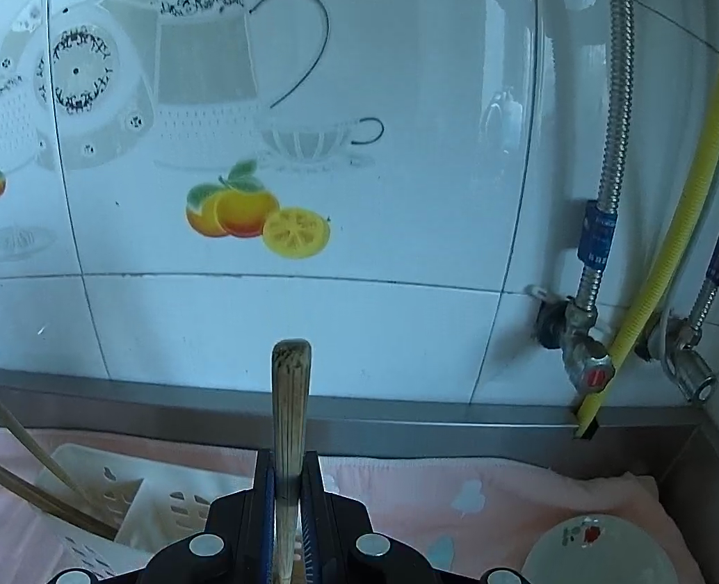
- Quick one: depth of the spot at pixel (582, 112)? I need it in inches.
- 10.0 in
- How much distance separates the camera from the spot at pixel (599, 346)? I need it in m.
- 0.265 m
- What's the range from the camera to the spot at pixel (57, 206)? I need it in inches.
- 10.4 in
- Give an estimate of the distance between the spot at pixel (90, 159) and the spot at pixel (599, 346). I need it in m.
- 0.378 m
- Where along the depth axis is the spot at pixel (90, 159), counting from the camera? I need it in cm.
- 25.2 cm
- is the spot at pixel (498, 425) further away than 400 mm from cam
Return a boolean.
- False
